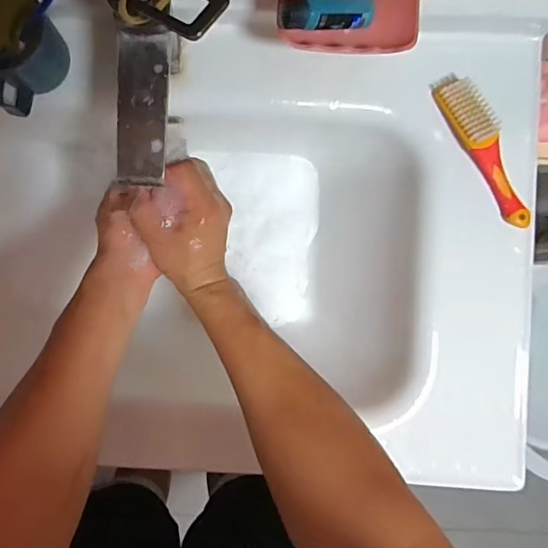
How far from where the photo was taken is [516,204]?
533 mm

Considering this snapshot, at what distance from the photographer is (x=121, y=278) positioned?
40.7cm

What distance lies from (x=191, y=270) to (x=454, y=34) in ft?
1.355

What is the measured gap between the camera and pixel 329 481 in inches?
14.18

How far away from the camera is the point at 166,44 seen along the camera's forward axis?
0.347m

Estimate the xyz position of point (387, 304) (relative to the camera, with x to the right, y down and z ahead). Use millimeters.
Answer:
(121, 29, 576)

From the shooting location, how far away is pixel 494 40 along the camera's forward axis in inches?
21.12

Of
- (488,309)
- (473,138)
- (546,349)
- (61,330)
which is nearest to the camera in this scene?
(61,330)

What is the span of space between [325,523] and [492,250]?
13.48 inches

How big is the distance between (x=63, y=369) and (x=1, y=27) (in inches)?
12.66

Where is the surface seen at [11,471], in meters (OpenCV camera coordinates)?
(-0.183, 0.134, 0.305)

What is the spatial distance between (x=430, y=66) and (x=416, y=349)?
1.088ft

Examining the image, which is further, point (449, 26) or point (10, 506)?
point (449, 26)

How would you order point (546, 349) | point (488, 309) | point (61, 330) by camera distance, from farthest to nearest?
point (546, 349)
point (488, 309)
point (61, 330)

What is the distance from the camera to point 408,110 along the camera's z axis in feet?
1.967

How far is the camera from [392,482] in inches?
14.33

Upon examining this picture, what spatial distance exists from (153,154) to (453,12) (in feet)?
1.324

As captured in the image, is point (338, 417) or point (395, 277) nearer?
point (338, 417)

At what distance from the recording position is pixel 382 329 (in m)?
0.580

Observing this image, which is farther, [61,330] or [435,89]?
[435,89]

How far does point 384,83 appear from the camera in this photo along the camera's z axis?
1.979 ft

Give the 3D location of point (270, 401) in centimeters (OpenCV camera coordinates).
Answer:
(-0.9, 9.7, 38.4)

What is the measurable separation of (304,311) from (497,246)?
0.234 meters
